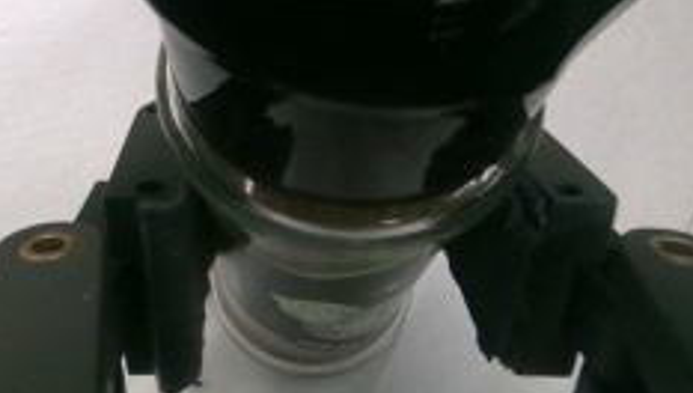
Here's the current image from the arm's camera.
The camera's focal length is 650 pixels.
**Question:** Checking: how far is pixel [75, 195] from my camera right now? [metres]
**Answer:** In this image, the depth of pixel [75, 195] is roughly 0.142 m.

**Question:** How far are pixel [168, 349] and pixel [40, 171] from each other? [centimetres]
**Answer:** distance from pixel [168, 349] to pixel [40, 171] is roughly 9.1 cm

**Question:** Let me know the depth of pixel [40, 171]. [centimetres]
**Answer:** From the lens, pixel [40, 171] is about 14.3 cm away.

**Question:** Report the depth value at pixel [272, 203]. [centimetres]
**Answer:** Pixel [272, 203] appears at a camera distance of 6.0 cm.

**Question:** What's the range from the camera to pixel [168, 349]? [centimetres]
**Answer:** From where the picture was taken, pixel [168, 349] is about 7.1 cm away.

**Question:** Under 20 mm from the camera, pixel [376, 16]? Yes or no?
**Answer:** No

